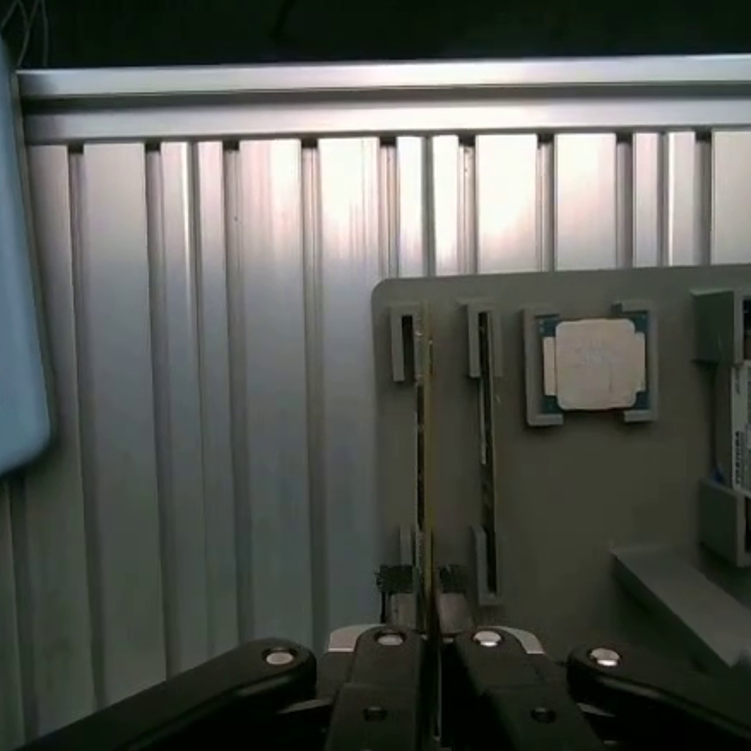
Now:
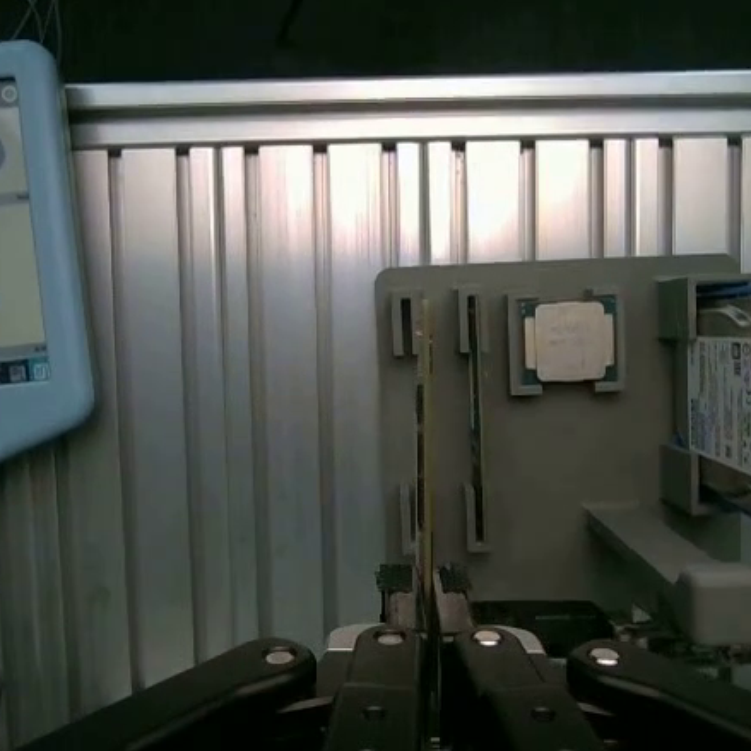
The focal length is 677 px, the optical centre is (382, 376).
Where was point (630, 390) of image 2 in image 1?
[663, 420]
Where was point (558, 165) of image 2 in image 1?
[580, 162]
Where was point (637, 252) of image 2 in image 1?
[670, 261]
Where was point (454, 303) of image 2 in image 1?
[462, 320]
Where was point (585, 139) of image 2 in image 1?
[612, 132]
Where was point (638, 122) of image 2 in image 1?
[673, 113]
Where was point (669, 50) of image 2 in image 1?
[681, 44]
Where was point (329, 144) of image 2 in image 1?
[319, 138]
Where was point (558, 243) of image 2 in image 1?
[580, 251]
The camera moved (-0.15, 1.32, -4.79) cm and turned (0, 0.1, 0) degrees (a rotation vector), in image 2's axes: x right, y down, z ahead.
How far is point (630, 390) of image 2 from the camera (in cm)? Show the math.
In image 1: (663, 420)
Lens distortion: small
Corrected for the turn = (663, 420) rotated by (0, -0.1, 0) degrees = (662, 420)
Shift in x = 662 - 630 = 32 px
Pixels from centre = 662 - 382 = 280 px
Depth = (focal length * move right - pixels from centre * move ahead) / shift = (677 * (-0.15) - 280 * (-4.79)) / 32 = (-101.55 - (-1341.2)) / 32 = 1239.65 / 32 = 38.7 cm
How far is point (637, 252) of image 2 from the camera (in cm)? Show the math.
In image 1: (670, 261)
Lens distortion: small
Corrected for the turn = (670, 261) rotated by (0, -0.1, 0) degrees = (669, 261)
Shift in x = 669 - 637 = 32 px
Pixels from centre = 669 - 382 = 287 px
Depth = (focal length * move right - pixels from centre * move ahead) / shift = (677 * (-0.15) - 287 * (-4.79)) / 32 = (-101.55 - (-1374.73)) / 32 = 1273.18 / 32 = 39.8 cm
